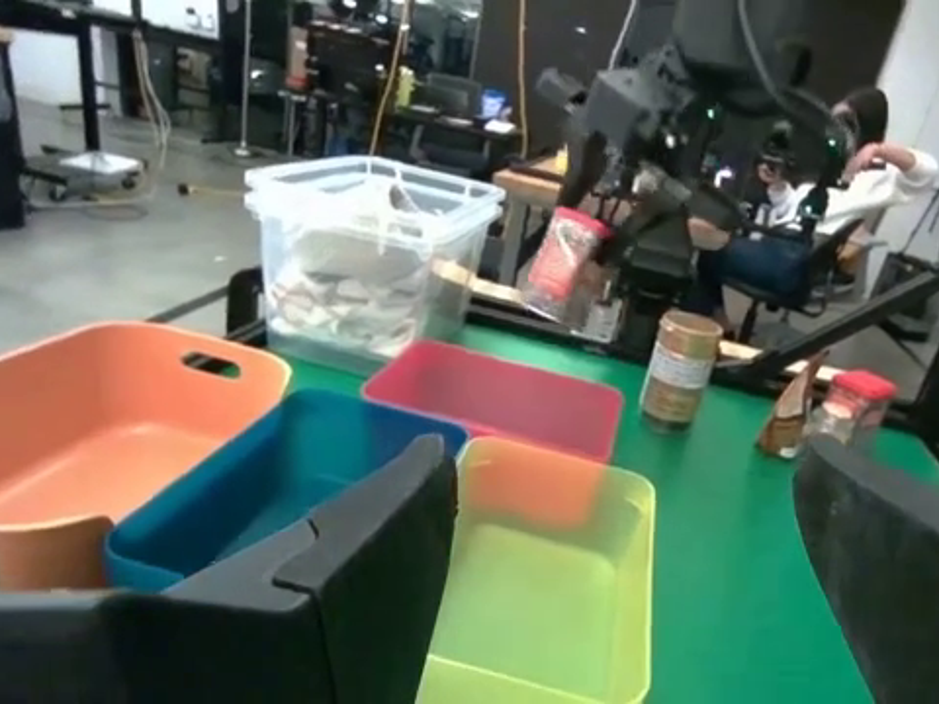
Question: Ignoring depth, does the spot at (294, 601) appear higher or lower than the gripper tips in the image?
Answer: Lower

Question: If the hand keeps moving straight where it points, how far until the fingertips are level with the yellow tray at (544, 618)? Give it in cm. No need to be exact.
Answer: Roughly 23 centimetres

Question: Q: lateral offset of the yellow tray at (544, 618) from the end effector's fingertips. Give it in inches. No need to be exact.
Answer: Left 1 inch

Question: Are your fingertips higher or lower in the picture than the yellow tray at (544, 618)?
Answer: Higher

